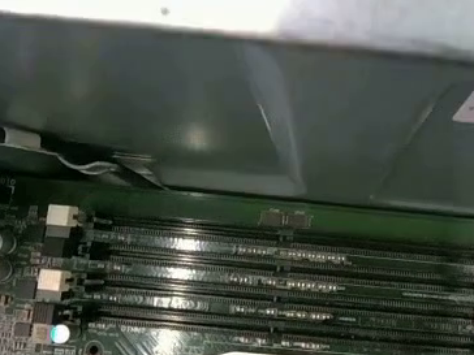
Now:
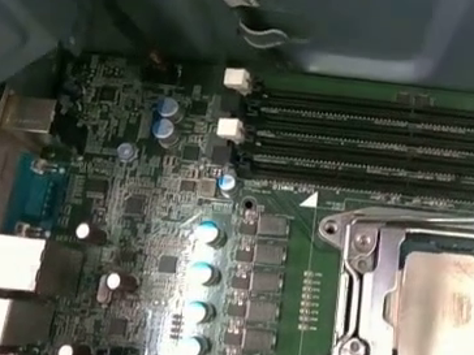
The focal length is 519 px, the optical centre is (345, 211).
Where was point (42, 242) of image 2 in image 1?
out of view
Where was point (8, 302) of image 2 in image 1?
out of view
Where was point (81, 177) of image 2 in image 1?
out of view
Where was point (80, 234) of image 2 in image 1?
out of view
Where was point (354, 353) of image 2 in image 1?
out of view
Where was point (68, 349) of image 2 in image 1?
out of view
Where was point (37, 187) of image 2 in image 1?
out of view
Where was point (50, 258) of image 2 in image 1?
out of view
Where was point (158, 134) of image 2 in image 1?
out of view
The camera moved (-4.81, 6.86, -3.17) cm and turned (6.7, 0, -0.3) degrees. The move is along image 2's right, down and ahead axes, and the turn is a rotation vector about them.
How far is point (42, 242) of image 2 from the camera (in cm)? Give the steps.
In image 1: out of view, so can't triangulate
Depth by eye ≈ 16.2 cm
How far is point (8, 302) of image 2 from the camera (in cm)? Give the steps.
In image 1: out of view, so can't triangulate
Depth by eye ≈ 15.8 cm
